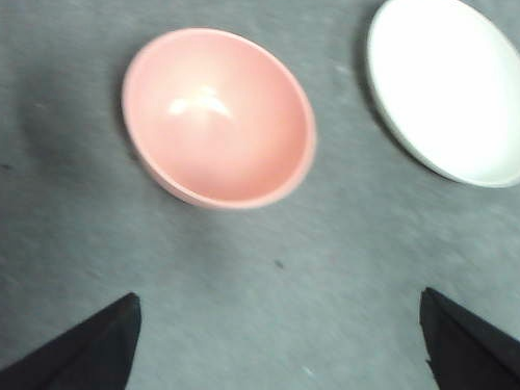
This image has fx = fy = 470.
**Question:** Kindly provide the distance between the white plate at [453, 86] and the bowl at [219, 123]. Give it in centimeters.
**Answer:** Estimated: 25.6 cm.

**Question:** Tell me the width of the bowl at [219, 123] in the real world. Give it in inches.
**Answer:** 5.0 in

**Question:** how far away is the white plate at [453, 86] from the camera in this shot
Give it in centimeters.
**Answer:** The depth is 47.0 cm.

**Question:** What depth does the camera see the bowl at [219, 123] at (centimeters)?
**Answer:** The bowl at [219, 123] sits about 34.4 cm away.

